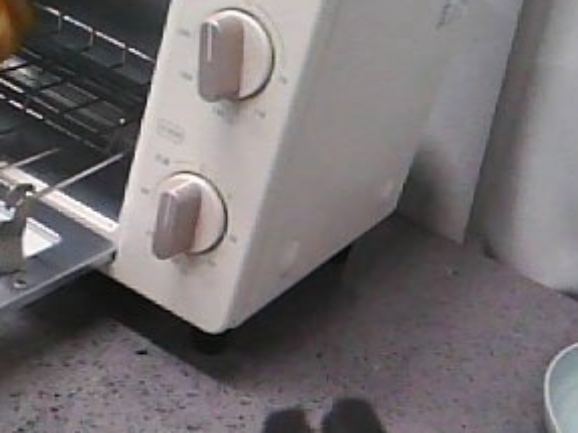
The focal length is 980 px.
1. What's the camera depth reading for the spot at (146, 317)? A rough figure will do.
489 millimeters
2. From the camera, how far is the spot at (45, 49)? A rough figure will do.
680 millimeters
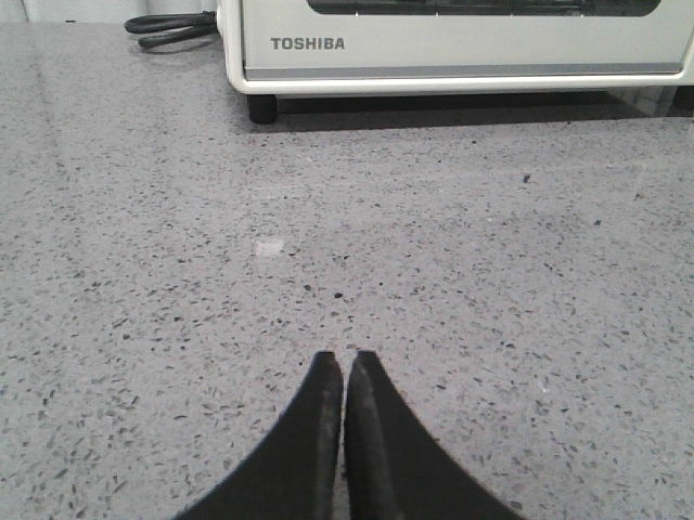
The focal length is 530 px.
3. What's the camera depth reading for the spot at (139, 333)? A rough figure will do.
189 millimeters
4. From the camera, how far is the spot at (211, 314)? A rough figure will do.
197 millimeters
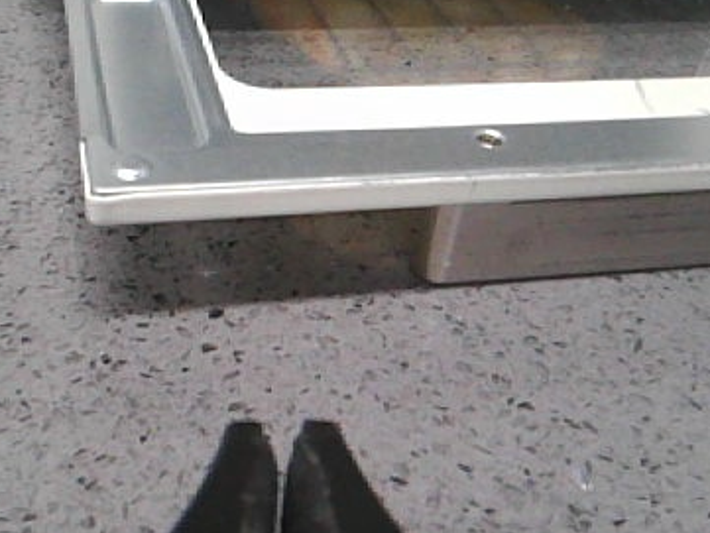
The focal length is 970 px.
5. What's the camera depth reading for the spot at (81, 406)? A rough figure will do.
182 millimeters
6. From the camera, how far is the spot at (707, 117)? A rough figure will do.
228 millimeters
